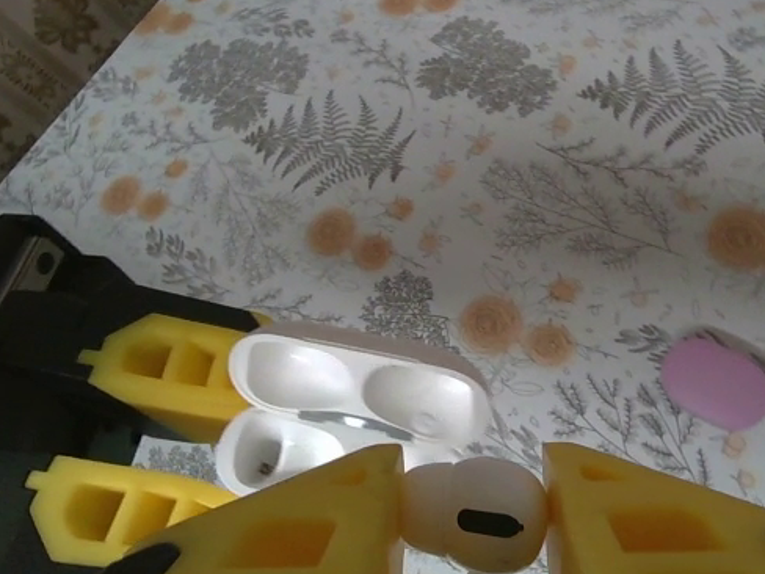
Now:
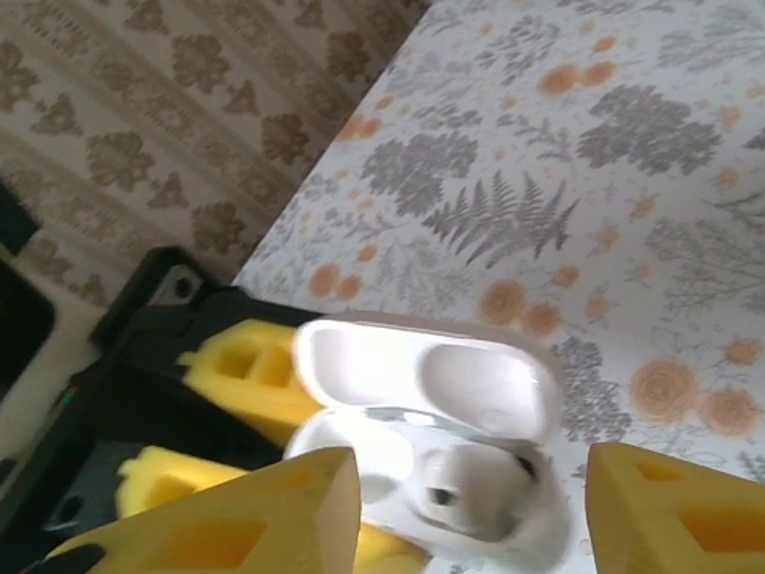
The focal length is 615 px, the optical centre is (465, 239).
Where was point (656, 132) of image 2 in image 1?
[496, 70]
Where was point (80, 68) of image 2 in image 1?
out of view
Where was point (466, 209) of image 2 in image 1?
[294, 129]
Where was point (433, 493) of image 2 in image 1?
moved
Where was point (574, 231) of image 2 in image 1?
[410, 163]
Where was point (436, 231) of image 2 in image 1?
[259, 150]
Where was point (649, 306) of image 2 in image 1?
[481, 243]
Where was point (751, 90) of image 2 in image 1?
[587, 40]
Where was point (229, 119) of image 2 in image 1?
out of view
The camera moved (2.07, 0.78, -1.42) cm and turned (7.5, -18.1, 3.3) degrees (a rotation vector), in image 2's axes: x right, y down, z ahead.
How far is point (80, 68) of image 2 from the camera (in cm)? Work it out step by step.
Match in image 1: out of view, so can't triangulate
Depth by eye ≈ 61.8 cm
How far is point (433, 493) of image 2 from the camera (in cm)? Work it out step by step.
Match in image 1: it moved, so can't triangulate
Depth by eye ≈ 10.8 cm
